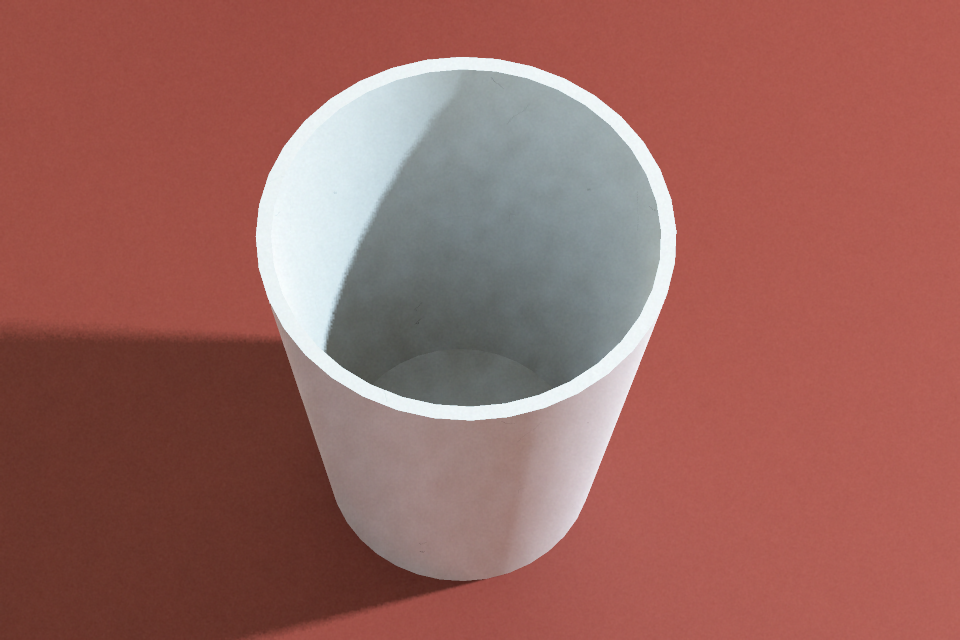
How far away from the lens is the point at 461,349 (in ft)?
2.710

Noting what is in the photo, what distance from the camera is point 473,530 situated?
772 millimetres

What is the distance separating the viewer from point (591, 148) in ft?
2.471

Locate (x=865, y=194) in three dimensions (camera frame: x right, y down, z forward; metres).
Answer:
(0.088, -0.029, 0.852)

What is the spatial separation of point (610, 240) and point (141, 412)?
121mm

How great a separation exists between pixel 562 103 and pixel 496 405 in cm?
7.2

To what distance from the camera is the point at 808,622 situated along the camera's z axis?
80.0 centimetres

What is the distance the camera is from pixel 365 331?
0.805m

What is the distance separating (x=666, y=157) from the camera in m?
0.856

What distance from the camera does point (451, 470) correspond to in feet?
2.421

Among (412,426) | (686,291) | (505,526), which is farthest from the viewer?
(686,291)

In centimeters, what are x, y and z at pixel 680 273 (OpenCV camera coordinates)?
(4.5, -1.0, 84.1)

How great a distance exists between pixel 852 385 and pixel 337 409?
5.78 inches

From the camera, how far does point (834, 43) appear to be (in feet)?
2.859

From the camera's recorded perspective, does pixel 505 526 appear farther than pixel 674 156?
No

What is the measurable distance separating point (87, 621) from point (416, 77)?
0.142m

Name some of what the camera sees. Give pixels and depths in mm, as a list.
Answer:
- cup [464,300]: 811 mm

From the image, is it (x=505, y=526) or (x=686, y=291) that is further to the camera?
(x=686, y=291)
